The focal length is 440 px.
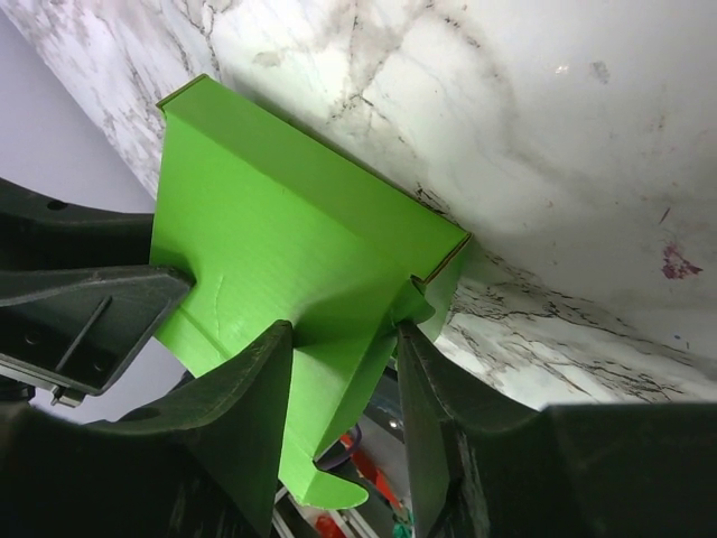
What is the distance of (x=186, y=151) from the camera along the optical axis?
0.538 ft

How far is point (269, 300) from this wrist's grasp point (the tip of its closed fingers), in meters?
0.031

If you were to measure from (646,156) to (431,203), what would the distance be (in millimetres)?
67

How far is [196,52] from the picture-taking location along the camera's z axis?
0.642 ft

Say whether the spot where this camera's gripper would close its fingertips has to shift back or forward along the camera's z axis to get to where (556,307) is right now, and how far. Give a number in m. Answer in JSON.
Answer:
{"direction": "back", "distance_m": 0.022}

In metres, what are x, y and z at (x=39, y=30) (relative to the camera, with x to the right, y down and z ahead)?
(-0.329, -0.246, 0.445)

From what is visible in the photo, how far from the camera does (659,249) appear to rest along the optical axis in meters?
0.090

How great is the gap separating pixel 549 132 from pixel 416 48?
0.037 metres

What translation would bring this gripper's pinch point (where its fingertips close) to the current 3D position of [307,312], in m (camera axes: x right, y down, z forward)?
(-0.012, -0.006, 0.002)

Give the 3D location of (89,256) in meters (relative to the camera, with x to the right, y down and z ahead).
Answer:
(-0.136, -0.008, 0.218)

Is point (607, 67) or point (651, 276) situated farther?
point (651, 276)

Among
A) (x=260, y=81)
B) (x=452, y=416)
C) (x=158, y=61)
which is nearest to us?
(x=452, y=416)

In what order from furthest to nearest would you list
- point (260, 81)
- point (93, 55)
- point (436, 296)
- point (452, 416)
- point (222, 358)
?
1. point (93, 55)
2. point (222, 358)
3. point (260, 81)
4. point (436, 296)
5. point (452, 416)

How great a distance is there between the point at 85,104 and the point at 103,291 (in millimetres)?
489

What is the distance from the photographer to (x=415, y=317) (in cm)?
14.3

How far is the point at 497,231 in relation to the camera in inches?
4.90

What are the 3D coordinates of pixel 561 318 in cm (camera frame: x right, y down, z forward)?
(5.9, 1.4, 12.9)

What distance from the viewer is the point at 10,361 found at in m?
0.189

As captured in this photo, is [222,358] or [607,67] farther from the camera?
[222,358]

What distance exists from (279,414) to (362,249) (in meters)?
0.052

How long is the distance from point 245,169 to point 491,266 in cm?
8.7

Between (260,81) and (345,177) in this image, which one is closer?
(345,177)

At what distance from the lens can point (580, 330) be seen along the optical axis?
0.412ft

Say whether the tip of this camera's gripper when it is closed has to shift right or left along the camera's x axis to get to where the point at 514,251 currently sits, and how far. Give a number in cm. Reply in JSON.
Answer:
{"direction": "right", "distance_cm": 5.0}

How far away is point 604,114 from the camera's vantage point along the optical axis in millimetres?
80

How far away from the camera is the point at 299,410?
0.169 metres
